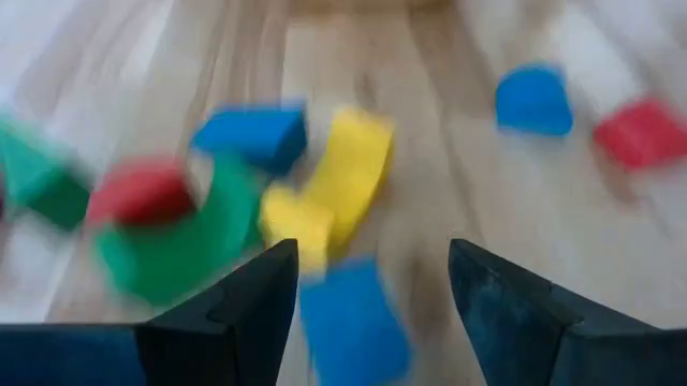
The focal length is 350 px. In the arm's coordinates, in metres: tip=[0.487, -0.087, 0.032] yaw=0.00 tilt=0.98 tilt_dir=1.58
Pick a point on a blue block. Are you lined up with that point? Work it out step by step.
Blue block: at (349, 321)
Where the gripper would land if lowered straight down: (375, 277)
Error right in the picture ≈ -0.009 m
Error up in the picture ≈ -0.015 m
Picture right, in the arm's axes = (cos(yaw), sin(yaw)) = (cos(0.00), sin(0.00)) = (1.000, 0.000)
Picture up, in the arm's axes = (-sin(yaw), cos(yaw)) = (0.000, 1.000)
Move = error right · picture right + error up · picture up = -0.009 · (1.000, 0.000) + (-0.015) · (0.000, 1.000) = (-0.009, -0.015) m
Goal = tip + move = (0.487, -0.087) + (-0.009, -0.015) = (0.478, -0.102) m
Length of the move = √((-0.009)² + (-0.015)²) = 0.017 m
Lined up (within 0.02 m)? 0.017 < 0.02, so yes
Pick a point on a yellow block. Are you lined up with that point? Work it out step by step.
Yellow block: at (334, 193)
Where the gripper would land if lowered straight down: (375, 277)
Error right in the picture ≈ -0.015 m
Error up in the picture ≈ 0.038 m
Picture right, in the arm's axes = (cos(yaw), sin(yaw)) = (cos(0.00), sin(0.00)) = (1.000, 0.000)
Picture up, in the arm's axes = (-sin(yaw), cos(yaw)) = (0.000, 1.000)
Move = error right · picture right + error up · picture up = -0.015 · (1.000, 0.000) + 0.038 · (0.000, 1.000) = (-0.015, 0.038) m
Goal = tip + move = (0.487, -0.087) + (-0.015, 0.038) = (0.472, -0.049) m
Length of the move = √((-0.015)² + 0.038²) = 0.041 m
Lined up (within 0.02 m)? 0.041 ≥ 0.02, so no
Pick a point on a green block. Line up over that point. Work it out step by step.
Green block: at (184, 241)
Where the gripper would land if lowered straight down: (375, 277)
Error right in the picture ≈ -0.076 m
Error up in the picture ≈ 0.019 m
Picture right, in the arm's axes = (cos(yaw), sin(yaw)) = (cos(0.00), sin(0.00)) = (1.000, 0.000)
Picture up, in the arm's axes = (-sin(yaw), cos(yaw)) = (0.000, 1.000)
Move = error right · picture right + error up · picture up = -0.076 · (1.000, 0.000) + 0.019 · (0.000, 1.000) = (-0.076, 0.019) m
Goal = tip + move = (0.487, -0.087) + (-0.076, 0.019) = (0.411, -0.068) m
Length of the move = √((-0.076)² + 0.019²) = 0.078 m
Lined up before moving (within 0.02 m)? 0.078 ≥ 0.02, so no
